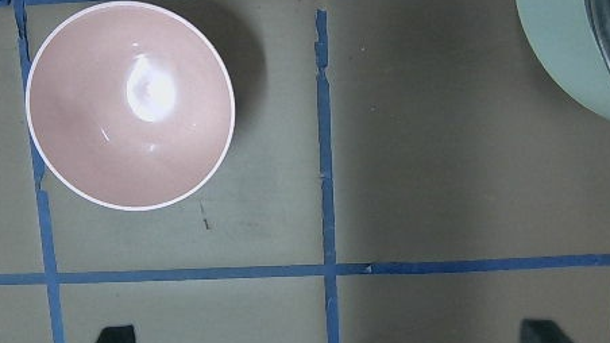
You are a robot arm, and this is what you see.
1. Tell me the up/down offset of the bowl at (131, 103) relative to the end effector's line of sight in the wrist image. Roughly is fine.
Up: 31 millimetres
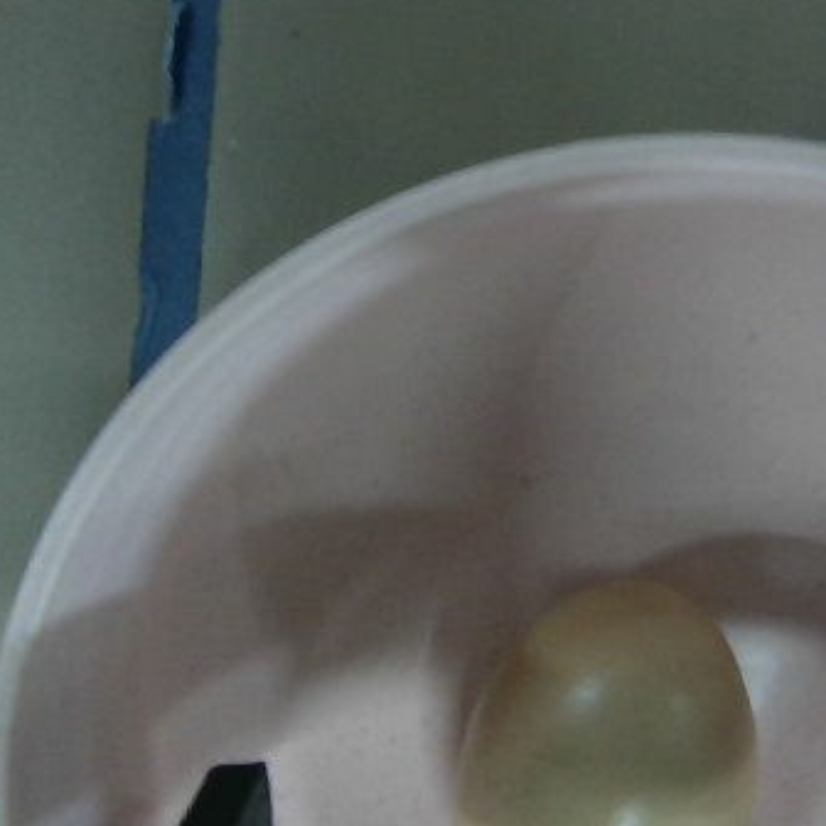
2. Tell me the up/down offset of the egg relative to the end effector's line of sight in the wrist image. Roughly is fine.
Up: 5 millimetres
